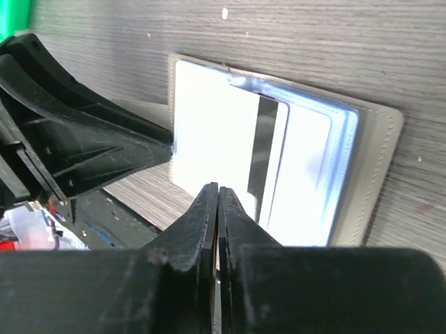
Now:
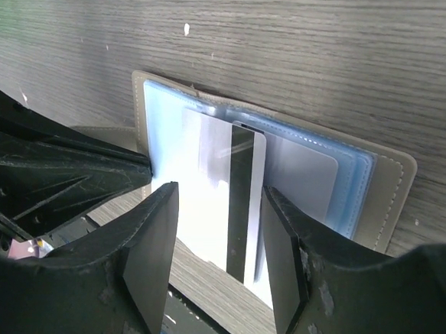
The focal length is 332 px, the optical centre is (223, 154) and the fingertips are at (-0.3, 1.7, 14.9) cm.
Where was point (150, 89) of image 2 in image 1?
[188, 67]
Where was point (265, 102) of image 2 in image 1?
[291, 70]
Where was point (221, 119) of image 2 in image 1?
[247, 90]
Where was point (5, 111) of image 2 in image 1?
[64, 80]
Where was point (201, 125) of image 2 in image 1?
[229, 97]
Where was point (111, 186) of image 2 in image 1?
[136, 159]
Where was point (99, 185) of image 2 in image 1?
[125, 156]
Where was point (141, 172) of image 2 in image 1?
[163, 148]
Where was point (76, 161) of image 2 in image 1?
[111, 130]
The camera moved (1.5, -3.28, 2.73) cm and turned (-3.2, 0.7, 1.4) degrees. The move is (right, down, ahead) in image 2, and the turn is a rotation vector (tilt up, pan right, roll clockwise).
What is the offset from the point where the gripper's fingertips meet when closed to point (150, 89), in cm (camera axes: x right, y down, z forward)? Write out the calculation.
Same point in image 1: (188, 67)
Lens distortion: small
With the camera's turn undone = (188, 67) rotated by (3.2, -0.7, -1.4) degrees = (181, 48)
Shift in y = 48 - 89 = -41 px
Pixels from centre = 48 - 154 = -106 px
Depth = (focal length * move down - pixels from centre * move ahead) / shift = (332 * (-3.28) - (-106) * 2.73) / (-41) = (-1088.96 - (-289.38)) / (-41) = -799.58 / (-41) = 19.5 cm
Right of the camera = (x - centre x) * depth / focal length = (150 - 223) * 19.5 / 332 = -4.3 cm
Down from the camera = (y - centre y) * depth / focal length = (89 - 154) * 19.5 / 332 = -3.8 cm
From the fingertips = (right, down, depth) - fingertips = (-4.3, -3.8, 19.5) - (-0.3, 1.7, 14.9) = (-4.0, -5.5, 4.6) cm
Between the fingers? no
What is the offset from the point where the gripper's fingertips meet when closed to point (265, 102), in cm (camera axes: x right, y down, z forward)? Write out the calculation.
Same point in image 1: (291, 70)
Lens distortion: small
With the camera's turn undone = (291, 70) rotated by (3.2, -0.7, -1.4) degrees = (286, 49)
Shift in y = 49 - 102 = -53 px
Pixels from centre = 49 - 154 = -105 px
Depth = (focal length * move down - pixels from centre * move ahead) / shift = (332 * (-3.28) - (-105) * 2.73) / (-53) = (-1088.96 - (-286.65)) / (-53) = -802.31 / (-53) = 15.1 cm
Right of the camera = (x - centre x) * depth / focal length = (265 - 223) * 15.1 / 332 = 1.9 cm
Down from the camera = (y - centre y) * depth / focal length = (102 - 154) * 15.1 / 332 = -2.4 cm
From the fingertips = (right, down, depth) - fingertips = (1.9, -2.4, 15.1) - (-0.3, 1.7, 14.9) = (2.2, -4.1, 0.2) cm
Between the fingers? no
